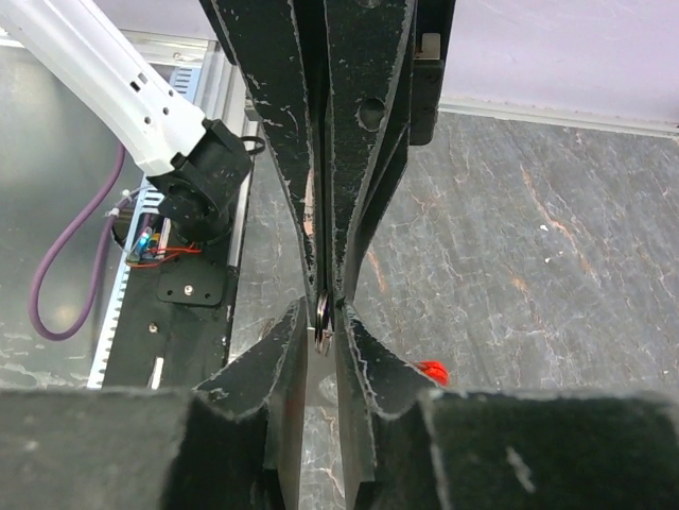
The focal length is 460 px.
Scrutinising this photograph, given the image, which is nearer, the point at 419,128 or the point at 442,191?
the point at 419,128

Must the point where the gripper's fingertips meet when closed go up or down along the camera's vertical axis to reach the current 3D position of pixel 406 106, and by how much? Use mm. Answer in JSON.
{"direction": "up", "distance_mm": 68}

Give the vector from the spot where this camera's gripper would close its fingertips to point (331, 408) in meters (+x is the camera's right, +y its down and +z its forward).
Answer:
(-0.002, 0.137, 0.313)

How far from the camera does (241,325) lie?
1.598 ft

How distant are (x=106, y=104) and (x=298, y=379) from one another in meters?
0.340

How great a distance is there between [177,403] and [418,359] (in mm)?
485

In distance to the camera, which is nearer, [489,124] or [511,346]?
[511,346]

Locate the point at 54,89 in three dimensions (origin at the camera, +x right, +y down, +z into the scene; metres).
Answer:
(-0.376, -0.217, 0.589)

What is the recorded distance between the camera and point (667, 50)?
2.184 feet

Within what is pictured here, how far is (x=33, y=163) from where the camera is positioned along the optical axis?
0.536m

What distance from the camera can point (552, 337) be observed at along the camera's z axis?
0.533 m

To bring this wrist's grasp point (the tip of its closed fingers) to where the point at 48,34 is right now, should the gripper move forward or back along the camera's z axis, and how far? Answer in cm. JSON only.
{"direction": "forward", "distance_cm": 16.7}

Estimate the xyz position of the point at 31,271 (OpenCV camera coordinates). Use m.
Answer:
(-0.329, 0.018, 0.477)

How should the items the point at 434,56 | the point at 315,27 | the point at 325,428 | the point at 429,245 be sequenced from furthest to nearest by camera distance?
the point at 429,245 → the point at 325,428 → the point at 434,56 → the point at 315,27

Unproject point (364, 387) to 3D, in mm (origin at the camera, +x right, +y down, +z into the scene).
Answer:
(4, 23, 79)

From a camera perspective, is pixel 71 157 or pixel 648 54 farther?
pixel 648 54

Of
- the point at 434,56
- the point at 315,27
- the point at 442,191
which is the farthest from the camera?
the point at 442,191

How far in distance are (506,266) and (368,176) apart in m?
0.469

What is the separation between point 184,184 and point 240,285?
0.149m

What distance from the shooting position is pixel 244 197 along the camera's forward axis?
1.826 ft

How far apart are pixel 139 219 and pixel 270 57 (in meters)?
0.456

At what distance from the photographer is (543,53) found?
0.676 metres

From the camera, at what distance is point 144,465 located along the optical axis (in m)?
0.030

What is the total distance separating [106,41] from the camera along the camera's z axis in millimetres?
339

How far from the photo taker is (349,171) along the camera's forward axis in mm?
139

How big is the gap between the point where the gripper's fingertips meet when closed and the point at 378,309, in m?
0.374
